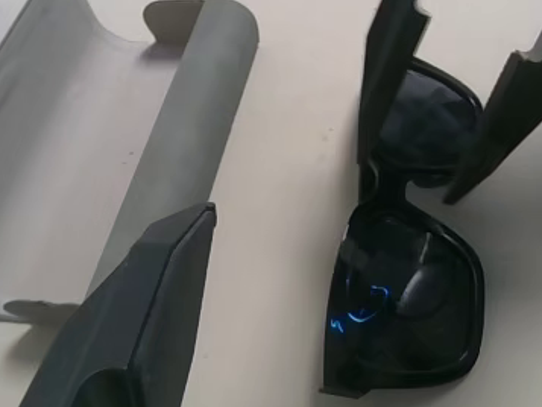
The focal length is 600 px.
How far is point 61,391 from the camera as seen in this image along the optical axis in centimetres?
7.7

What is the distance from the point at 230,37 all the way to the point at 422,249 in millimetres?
139

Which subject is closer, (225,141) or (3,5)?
(225,141)

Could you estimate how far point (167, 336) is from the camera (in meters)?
0.095

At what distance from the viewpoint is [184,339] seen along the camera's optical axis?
0.349ft

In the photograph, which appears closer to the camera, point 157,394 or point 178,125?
point 157,394

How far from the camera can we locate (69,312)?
0.227 metres

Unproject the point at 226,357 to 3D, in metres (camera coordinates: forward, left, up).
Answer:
(0.222, 0.016, -0.057)

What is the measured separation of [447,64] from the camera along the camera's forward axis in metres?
0.276

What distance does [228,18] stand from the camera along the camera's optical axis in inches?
11.25

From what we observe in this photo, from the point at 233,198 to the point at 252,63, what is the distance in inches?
3.15

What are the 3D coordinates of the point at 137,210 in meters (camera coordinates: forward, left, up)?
(0.237, 0.051, -0.003)

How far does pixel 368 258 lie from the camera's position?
211mm

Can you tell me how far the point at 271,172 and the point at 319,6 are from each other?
107mm

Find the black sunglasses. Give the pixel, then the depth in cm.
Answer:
(409, 309), 20.6 cm

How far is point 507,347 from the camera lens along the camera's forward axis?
20.0 cm

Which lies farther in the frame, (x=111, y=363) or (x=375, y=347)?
(x=375, y=347)

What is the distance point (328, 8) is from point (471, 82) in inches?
3.57
